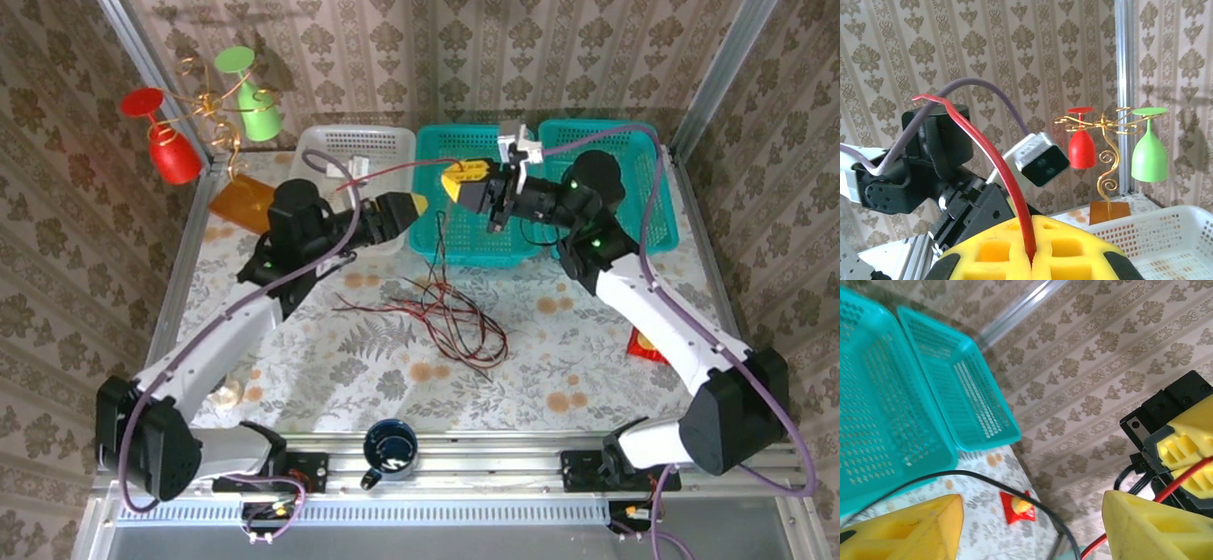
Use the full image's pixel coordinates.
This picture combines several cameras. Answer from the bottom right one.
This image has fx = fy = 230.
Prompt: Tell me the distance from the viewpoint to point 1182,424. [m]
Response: 0.117m

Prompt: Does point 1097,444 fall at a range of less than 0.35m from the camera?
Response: No

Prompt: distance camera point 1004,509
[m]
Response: 0.579m

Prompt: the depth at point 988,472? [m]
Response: 0.602m

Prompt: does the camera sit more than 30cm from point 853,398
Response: Yes

